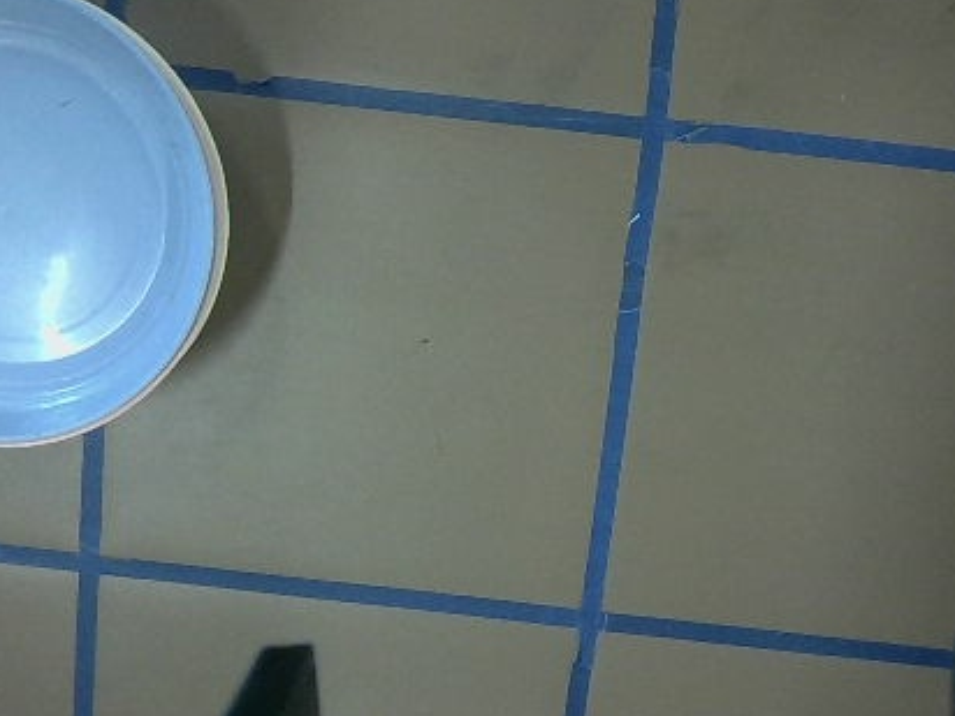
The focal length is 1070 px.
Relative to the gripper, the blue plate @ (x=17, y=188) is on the left.
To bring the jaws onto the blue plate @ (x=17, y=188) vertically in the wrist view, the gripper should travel 6.9 cm up.
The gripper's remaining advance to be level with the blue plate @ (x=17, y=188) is 33.8 cm.
